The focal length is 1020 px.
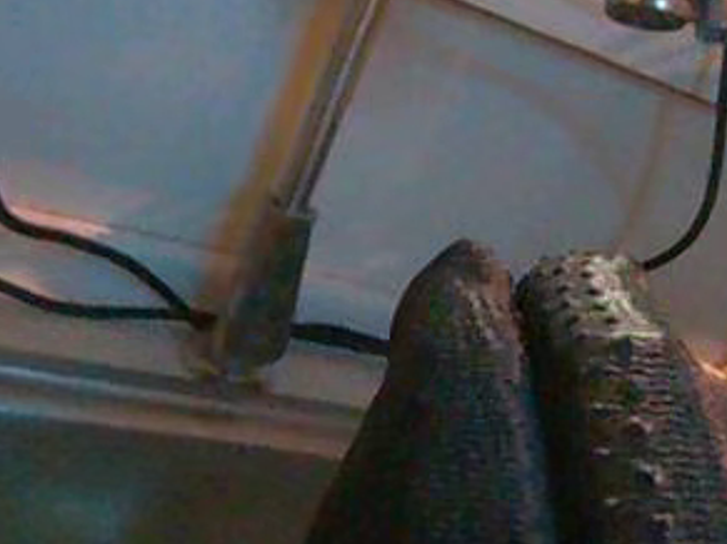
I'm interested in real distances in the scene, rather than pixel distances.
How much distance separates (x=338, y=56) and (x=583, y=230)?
222 millimetres

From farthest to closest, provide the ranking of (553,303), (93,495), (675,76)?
(675,76)
(93,495)
(553,303)

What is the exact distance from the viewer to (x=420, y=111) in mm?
507

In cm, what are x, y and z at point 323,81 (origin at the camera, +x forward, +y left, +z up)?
(41.3, 1.6, 7.8)

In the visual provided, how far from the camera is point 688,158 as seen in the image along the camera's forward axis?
22.26 inches

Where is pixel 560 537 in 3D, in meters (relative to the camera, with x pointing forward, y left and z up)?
(0.063, -0.012, -0.016)

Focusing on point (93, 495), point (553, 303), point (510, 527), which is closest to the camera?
point (510, 527)

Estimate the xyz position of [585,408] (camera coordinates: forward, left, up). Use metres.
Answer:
(0.068, -0.015, -0.009)

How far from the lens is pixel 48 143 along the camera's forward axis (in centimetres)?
45.7

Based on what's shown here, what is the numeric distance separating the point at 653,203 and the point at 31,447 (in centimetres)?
35.9

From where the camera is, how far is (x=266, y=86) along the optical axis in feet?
1.545

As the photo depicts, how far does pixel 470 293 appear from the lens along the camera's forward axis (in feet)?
0.265

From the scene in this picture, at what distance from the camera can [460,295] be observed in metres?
0.080

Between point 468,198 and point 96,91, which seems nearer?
point 96,91

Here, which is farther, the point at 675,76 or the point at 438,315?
the point at 675,76

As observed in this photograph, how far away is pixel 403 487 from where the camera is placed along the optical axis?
2.53 inches

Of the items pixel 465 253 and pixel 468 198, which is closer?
pixel 465 253

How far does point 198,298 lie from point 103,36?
0.423ft

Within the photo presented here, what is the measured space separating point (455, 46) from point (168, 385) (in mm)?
212

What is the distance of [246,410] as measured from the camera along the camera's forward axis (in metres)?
0.454

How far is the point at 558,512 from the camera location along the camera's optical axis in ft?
0.209

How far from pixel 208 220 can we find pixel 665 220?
269 millimetres

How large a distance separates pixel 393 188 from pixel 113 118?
144mm
